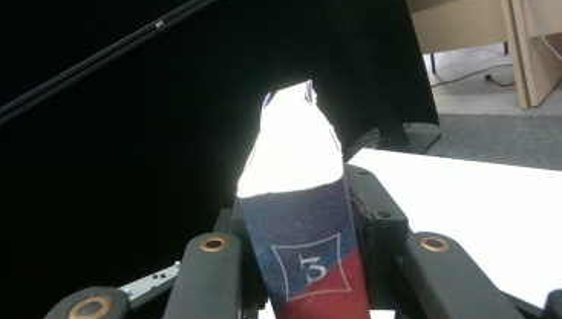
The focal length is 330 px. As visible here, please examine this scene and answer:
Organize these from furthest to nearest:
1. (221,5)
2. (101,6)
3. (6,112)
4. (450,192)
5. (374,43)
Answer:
1. (374,43)
2. (221,5)
3. (101,6)
4. (6,112)
5. (450,192)

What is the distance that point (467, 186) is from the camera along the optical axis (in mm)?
420

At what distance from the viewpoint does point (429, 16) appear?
155.6 cm

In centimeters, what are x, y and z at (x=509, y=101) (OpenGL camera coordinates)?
(109.2, 27.5, -161.5)

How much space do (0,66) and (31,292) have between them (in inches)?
25.27

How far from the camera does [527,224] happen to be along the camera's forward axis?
33.9 centimetres

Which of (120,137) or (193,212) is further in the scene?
(193,212)

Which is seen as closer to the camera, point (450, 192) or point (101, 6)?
point (450, 192)

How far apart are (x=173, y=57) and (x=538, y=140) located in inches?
55.54

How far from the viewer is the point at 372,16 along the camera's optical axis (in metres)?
1.326

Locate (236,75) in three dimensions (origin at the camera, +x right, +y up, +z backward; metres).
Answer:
(-0.166, 0.310, -1.244)

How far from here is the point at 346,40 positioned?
1.433 m

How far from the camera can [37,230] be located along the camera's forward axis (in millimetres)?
938

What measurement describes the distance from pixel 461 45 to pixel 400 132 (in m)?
0.473

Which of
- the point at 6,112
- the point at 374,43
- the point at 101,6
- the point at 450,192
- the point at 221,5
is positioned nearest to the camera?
the point at 450,192

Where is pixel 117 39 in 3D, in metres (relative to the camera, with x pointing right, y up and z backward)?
(-0.508, 0.373, -1.024)

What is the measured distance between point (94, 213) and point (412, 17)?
5.222 feet

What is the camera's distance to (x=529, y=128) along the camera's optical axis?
4.592ft

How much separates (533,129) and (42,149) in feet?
5.838

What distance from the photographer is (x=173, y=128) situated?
1131 millimetres

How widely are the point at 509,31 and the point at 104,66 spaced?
1527 mm

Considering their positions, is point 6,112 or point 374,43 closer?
point 6,112

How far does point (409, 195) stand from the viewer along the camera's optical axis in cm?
45.7
